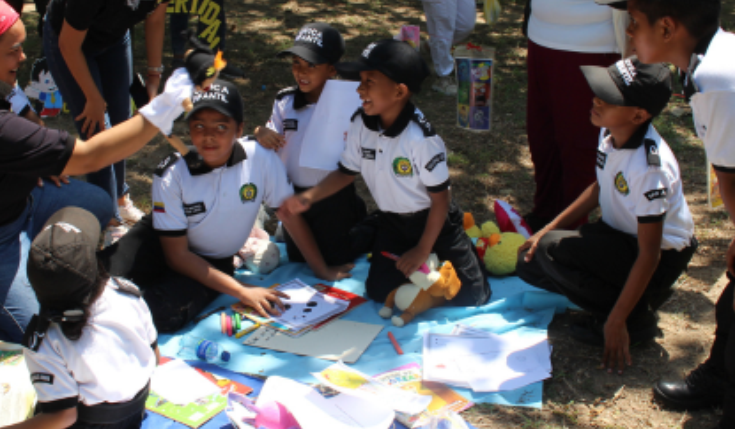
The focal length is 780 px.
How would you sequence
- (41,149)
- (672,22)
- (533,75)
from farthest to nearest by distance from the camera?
(533,75) > (41,149) > (672,22)

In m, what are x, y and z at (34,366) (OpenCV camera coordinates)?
(-1.05, 0.47, 2.46)

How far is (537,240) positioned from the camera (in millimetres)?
3431

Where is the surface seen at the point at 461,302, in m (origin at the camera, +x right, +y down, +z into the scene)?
(0.43, 0.40, 3.63)

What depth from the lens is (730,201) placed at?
2277mm

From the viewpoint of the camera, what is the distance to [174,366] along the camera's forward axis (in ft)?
10.2

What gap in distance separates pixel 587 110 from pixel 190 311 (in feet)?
6.73

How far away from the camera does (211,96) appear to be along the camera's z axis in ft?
10.7

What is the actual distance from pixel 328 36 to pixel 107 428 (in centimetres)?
205

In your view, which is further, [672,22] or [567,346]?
[567,346]

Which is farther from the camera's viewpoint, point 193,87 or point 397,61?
point 397,61

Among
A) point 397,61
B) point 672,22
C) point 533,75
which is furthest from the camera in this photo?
point 533,75

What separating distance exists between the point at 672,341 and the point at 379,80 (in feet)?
5.41

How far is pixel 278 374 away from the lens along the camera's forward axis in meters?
3.16

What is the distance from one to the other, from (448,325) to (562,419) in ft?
2.29

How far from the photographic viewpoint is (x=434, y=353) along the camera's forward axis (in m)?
3.22

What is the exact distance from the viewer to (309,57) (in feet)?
12.0

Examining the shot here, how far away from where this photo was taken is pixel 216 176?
3.50 meters

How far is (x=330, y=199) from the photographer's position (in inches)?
151

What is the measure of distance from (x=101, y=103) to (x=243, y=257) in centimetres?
104

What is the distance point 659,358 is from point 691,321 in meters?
0.35

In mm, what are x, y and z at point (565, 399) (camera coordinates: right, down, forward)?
(748, 697, 3030)
